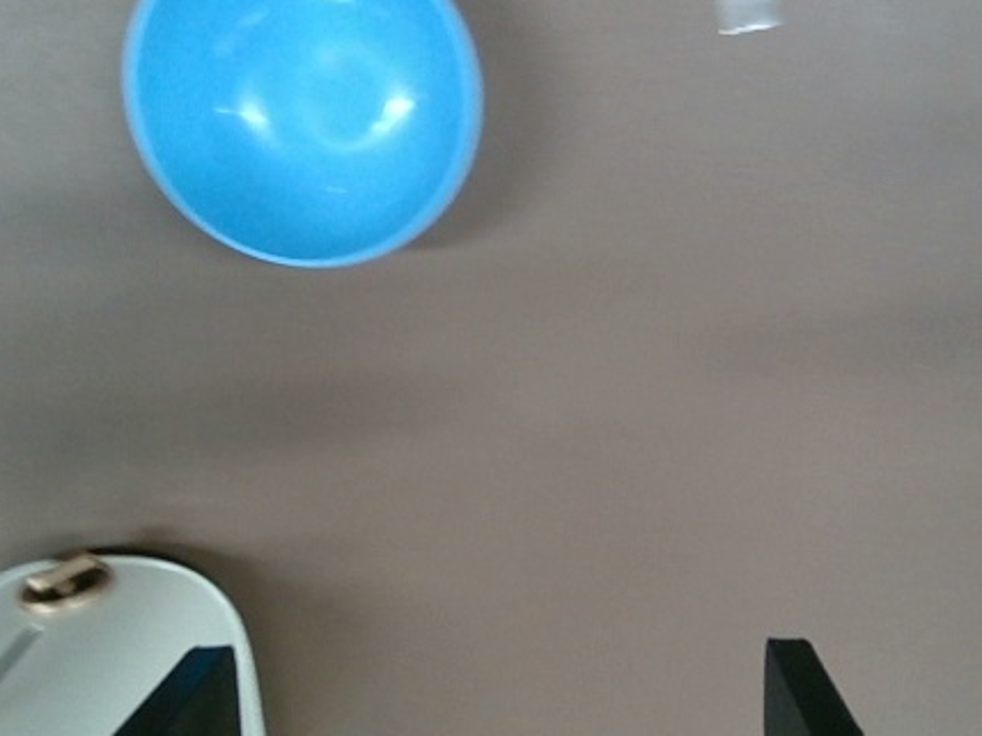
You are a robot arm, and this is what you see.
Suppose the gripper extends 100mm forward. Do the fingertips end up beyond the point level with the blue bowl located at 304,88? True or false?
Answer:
False.
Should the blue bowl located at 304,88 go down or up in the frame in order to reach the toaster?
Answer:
Down.
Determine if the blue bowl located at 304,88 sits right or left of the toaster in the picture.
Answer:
Right.
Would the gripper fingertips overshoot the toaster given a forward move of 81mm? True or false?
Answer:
False.
